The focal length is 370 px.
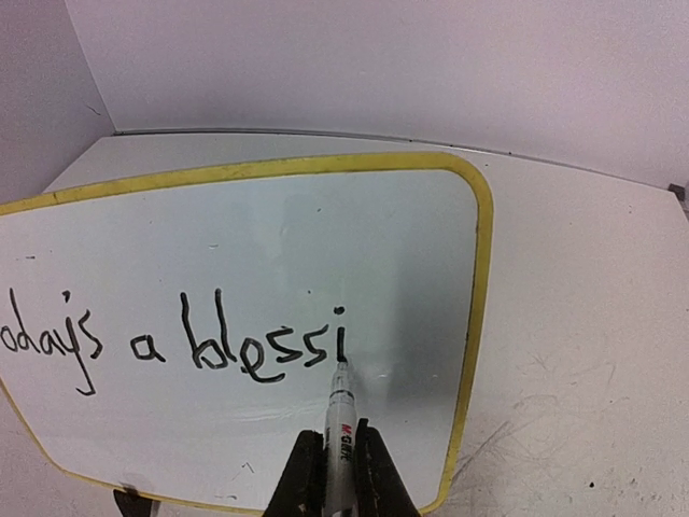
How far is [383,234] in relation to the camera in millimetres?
131

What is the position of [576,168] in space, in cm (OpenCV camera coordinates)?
(36.8, -13.8, 47.6)

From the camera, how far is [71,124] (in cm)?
65.0

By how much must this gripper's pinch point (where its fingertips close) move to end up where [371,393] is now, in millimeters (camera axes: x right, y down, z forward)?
(13, 7, 60)

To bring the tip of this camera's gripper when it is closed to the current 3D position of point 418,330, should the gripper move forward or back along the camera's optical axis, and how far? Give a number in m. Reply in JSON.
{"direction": "forward", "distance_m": 0.049}

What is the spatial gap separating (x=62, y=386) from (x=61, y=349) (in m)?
0.030

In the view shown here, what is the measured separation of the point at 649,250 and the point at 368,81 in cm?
44.2

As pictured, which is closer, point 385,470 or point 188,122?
point 385,470

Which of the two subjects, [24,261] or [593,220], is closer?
[24,261]

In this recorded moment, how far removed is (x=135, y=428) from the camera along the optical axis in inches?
6.77

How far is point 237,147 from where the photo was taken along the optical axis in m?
0.553

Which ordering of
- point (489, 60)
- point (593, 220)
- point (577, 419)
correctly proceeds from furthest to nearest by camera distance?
point (489, 60), point (593, 220), point (577, 419)

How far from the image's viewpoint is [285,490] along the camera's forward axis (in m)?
0.064

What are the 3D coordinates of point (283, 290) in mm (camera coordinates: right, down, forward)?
(-20, 12, 139)

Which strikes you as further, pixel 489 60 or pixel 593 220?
pixel 489 60

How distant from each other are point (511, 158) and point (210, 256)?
1.490ft

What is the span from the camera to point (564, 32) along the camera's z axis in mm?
342

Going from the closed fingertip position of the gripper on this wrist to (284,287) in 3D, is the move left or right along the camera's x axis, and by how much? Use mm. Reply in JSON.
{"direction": "left", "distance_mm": 22}

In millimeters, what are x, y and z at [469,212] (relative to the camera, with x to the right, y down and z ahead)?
(48, -17, 127)

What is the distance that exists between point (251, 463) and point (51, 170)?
2.607 feet

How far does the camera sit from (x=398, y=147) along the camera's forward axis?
498 mm

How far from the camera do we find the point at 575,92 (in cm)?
39.4

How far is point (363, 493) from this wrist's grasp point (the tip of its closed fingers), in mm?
28

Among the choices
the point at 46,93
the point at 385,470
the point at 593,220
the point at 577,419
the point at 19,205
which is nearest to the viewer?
the point at 385,470

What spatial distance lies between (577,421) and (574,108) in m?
0.406

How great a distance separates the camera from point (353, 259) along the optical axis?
134mm

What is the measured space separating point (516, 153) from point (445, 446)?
0.477m
